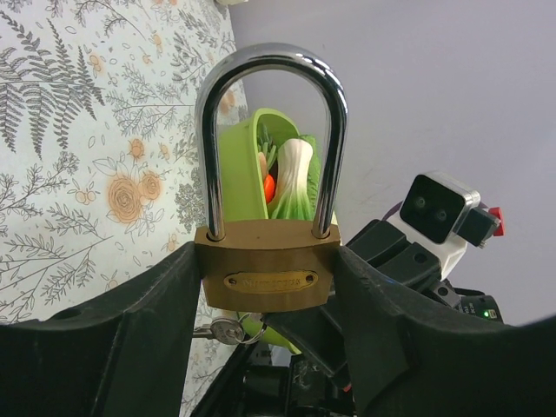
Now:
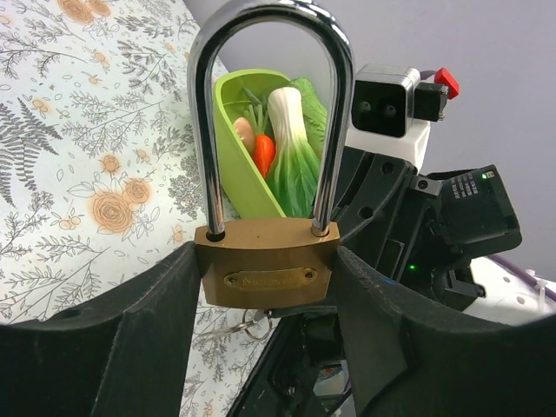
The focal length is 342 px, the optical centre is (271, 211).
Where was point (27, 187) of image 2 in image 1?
[59, 142]
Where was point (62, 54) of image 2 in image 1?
[129, 22]
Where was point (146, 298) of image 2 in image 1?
on the gripper
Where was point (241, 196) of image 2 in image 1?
hidden
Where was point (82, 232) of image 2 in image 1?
[94, 211]
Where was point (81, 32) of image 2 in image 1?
[149, 9]
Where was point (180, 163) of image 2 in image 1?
[191, 172]
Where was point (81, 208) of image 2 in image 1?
[99, 184]
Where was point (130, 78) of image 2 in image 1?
[175, 72]
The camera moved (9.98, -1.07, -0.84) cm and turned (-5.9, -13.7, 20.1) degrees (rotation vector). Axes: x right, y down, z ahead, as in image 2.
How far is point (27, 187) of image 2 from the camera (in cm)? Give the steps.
Match in image 1: (59, 142)
Lens distortion: small
Corrected for the turn = (59, 142) rotated by (5.9, 13.7, -20.1) degrees = (141, 172)
Disparity in x = 141 - 27 = 114 px
Pixels from centre = 141 - 271 = -130 px
Depth = (focal length * move right - pixels from centre * move ahead) / disparity = (342 * 9.98 - (-130) * (-0.84)) / 114 = (3413.16 - 109.2) / 114 = 3303.96 / 114 = 29.0 cm
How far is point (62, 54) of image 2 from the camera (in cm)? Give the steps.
Match in image 1: (129, 22)
Lens distortion: small
Corrected for the turn = (129, 22) rotated by (5.9, 13.7, -20.1) degrees = (153, 39)
Disparity in x = 153 - 62 = 91 px
Pixels from centre = 153 - 271 = -118 px
Depth = (focal length * move right - pixels from centre * move ahead) / disparity = (342 * 9.98 - (-118) * (-0.84)) / 91 = (3413.16 - 99.12) / 91 = 3314.04 / 91 = 36.4 cm
